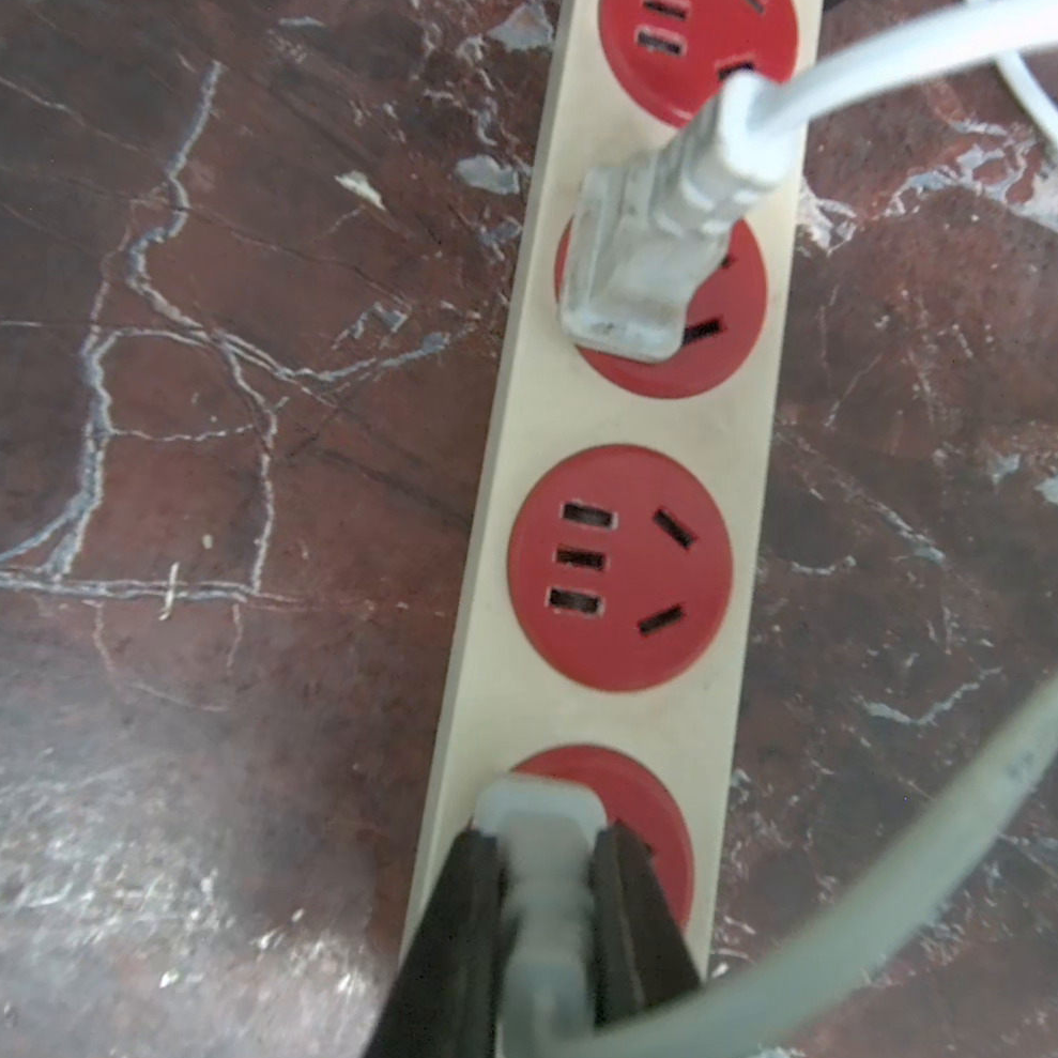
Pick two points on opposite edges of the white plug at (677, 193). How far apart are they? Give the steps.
True size ~ 4.5 cm
Edges: (579, 343), (756, 75)
Size in the image = sqrt((756 - 579)**2 + (343 - 75)**2) = 321 px
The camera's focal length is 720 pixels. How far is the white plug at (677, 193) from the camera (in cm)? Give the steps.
Depth = focal length * true size / size in the image = 720 * 4.5 / 321 = 10.1 cm
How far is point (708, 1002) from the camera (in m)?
0.07
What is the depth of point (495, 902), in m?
0.08
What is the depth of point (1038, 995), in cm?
16.3
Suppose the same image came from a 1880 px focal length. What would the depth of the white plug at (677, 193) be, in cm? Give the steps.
Depth = focal length * true size / size in the image = 1880 * 4.5 / 321 = 26.4 cm
